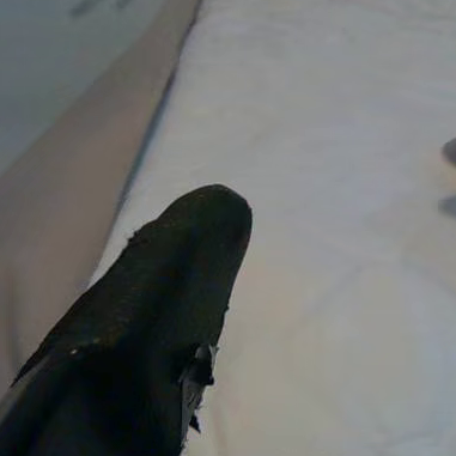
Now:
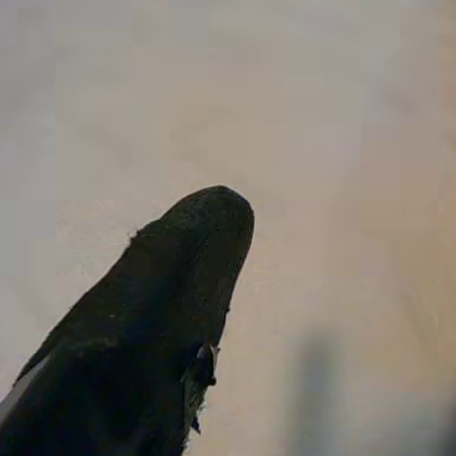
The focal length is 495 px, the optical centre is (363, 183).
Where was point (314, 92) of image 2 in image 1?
[454, 129]
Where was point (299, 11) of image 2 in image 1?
[432, 86]
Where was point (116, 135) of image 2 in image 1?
[321, 149]
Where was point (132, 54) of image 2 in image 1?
[319, 107]
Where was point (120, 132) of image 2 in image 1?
[323, 147]
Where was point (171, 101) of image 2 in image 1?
[355, 132]
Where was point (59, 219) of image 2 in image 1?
[295, 190]
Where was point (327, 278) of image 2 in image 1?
out of view
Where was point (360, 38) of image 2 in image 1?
out of view
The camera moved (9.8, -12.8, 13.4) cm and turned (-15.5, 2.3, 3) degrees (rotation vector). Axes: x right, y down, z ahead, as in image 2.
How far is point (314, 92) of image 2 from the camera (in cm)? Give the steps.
Match in image 1: (454, 129)
Lens distortion: small
With the camera's turn undone = (454, 129) rotated by (15.5, -2.3, -3) degrees = (432, -18)
Parallax in x = 432 - 314 = 118 px
Pixels from centre = 432 - 363 = 69 px
Depth = (focal length · move right - pixels from centre · move ahead) / parallax = (495 · 9.8 - 69 · 13.4) / 118 = (4851 - 924.6) / 118 = 3926.4 / 118 = 33.3 cm
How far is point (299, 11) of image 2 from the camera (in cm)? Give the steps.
Match in image 1: (432, 86)
Lens distortion: small
With the camera's turn undone = (432, 86) rotated by (15.5, -2.3, -3) degrees = (408, -67)
Parallax in x = 408 - 299 = 109 px
Pixels from centre = 408 - 363 = 45 px
Depth = (focal length · move right - pixels from centre · move ahead) / parallax = (495 · 9.8 - 45 · 13.4) / 109 = (4851 - 603) / 109 = 4248 / 109 = 39.0 cm
